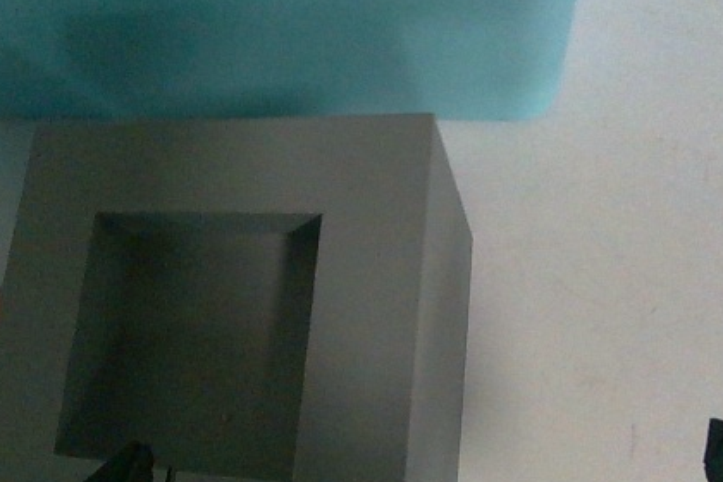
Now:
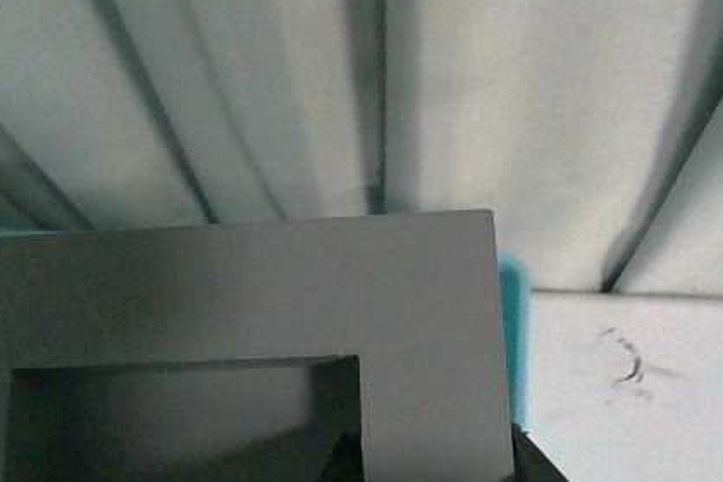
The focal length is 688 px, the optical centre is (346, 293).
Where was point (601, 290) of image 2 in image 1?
out of view
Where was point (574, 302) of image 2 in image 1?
out of view
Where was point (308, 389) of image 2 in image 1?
moved
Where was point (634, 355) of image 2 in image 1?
out of view
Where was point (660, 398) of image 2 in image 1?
out of view
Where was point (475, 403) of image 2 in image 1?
moved
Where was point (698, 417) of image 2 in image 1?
out of view
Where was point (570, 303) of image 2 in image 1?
out of view
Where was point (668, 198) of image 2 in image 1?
out of view
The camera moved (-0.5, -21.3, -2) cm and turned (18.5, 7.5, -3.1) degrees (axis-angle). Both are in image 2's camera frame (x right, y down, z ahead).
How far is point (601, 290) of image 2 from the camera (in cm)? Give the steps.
Match in image 1: out of view, so can't triangulate
Estimated depth: about 37.8 cm
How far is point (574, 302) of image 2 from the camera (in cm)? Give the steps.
Match in image 1: out of view, so can't triangulate
Estimated depth: about 37.2 cm
